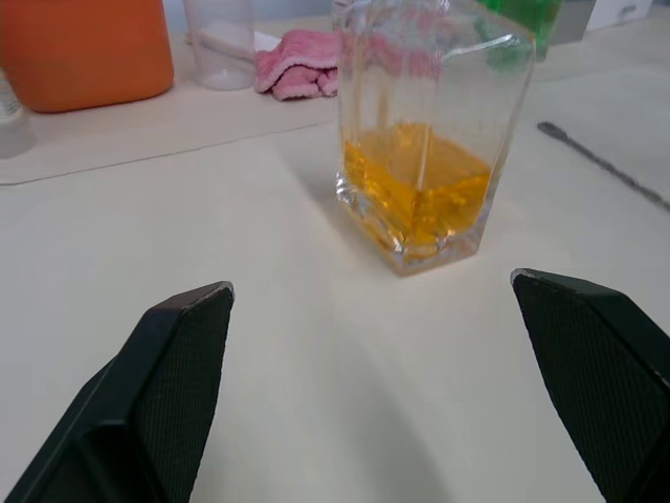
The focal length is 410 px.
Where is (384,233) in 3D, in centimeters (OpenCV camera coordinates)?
(2.7, -0.9, 22.7)

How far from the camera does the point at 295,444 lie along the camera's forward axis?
0.505 ft

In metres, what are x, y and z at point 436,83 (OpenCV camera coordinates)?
(0.040, -0.065, 0.163)

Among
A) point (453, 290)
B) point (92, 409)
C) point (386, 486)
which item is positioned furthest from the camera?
point (453, 290)

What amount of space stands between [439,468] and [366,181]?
143mm

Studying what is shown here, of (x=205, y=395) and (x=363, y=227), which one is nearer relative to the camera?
(x=205, y=395)

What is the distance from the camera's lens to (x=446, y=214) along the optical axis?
0.678 feet

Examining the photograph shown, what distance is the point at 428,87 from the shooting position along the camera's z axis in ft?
0.55

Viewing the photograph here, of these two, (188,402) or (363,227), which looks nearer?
(188,402)

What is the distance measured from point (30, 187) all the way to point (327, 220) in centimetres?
23.0

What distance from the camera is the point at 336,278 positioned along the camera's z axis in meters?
0.23

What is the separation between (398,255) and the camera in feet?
0.72

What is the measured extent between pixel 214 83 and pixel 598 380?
437mm

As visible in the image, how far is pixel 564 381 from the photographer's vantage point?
0.264 feet

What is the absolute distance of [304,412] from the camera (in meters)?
0.16

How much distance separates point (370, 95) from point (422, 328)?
0.380 ft

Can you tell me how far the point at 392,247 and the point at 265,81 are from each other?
276 millimetres

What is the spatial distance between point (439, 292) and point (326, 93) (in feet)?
0.91

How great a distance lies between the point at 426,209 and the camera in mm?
200

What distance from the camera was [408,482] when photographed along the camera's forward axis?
0.469 feet

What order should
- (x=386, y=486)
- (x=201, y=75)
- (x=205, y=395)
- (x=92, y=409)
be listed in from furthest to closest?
(x=201, y=75), (x=386, y=486), (x=205, y=395), (x=92, y=409)

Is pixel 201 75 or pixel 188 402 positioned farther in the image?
pixel 201 75

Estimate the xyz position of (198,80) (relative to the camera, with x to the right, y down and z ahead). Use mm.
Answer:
(-143, -177, 433)
